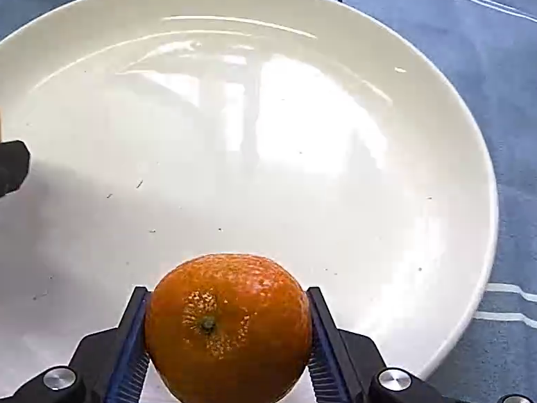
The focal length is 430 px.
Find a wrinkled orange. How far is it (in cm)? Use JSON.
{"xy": [227, 320], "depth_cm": 9.3}
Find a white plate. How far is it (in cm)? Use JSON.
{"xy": [185, 120], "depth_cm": 20.8}
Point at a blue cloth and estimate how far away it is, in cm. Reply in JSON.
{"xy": [524, 54], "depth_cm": 27.3}
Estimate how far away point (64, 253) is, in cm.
16.3
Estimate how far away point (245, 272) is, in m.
0.103
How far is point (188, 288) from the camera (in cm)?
10.0
